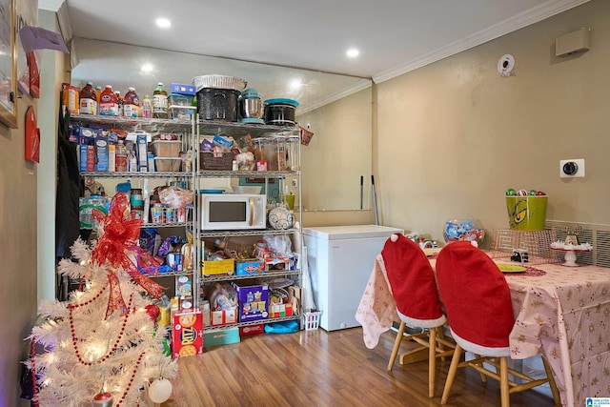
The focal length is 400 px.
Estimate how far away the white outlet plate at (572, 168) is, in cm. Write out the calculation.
Edges: (559, 168), (585, 168)
Real size: about 16.6 cm
Apparent size = 585 - 559 = 26 px
Distance = focal length * real size / apparent size = 400 * 16.6 / 26 = 255.4 cm
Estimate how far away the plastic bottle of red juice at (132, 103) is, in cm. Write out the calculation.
Edges: (130, 87), (132, 117)
Real size: about 23.5 cm
Apparent size = sqrt((132 - 130)^2 + (117 - 87)^2) = 30 px
Distance = focal length * real size / apparent size = 400 * 23.5 / 30 = 313.3 cm
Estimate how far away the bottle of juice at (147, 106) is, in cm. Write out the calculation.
Edges: (145, 95), (148, 118)
Real size: about 18.3 cm
Apparent size = sqrt((148 - 145)^2 + (118 - 95)^2) = 23 px
Distance = focal length * real size / apparent size = 400 * 18.3 / 23 = 318.3 cm
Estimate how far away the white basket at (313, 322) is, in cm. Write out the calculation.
Edges: (312, 311), (312, 330)
Real size: about 17.2 cm
Apparent size = 330 - 311 = 19 px
Distance = focal length * real size / apparent size = 400 * 17.2 / 19 = 362.1 cm
